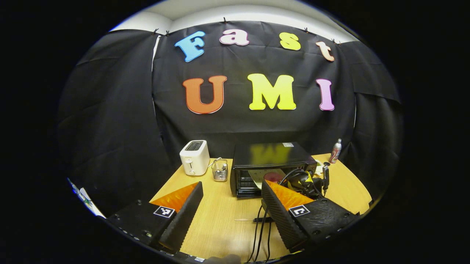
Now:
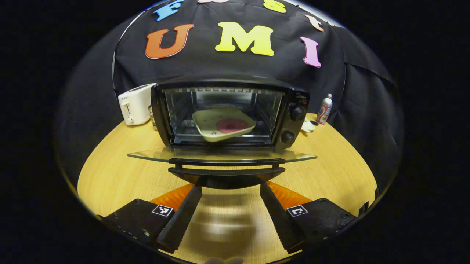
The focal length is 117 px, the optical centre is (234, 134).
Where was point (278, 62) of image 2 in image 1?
[299, 114]
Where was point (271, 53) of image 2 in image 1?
[294, 107]
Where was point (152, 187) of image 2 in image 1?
[229, 218]
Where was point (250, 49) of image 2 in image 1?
[277, 105]
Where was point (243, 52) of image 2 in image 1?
[272, 109]
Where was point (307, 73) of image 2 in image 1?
[323, 116]
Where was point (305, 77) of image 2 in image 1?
[322, 120]
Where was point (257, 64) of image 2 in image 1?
[283, 119]
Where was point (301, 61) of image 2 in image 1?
[318, 108]
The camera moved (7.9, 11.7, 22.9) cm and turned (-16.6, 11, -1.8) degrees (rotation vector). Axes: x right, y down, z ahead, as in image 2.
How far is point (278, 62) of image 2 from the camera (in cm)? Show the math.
Match in image 1: (299, 114)
Lens distortion: too large to triangulate
Depth ≈ 54.5 cm
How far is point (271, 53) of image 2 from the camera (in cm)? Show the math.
Match in image 1: (294, 107)
Lens distortion: too large to triangulate
Depth ≈ 51.4 cm
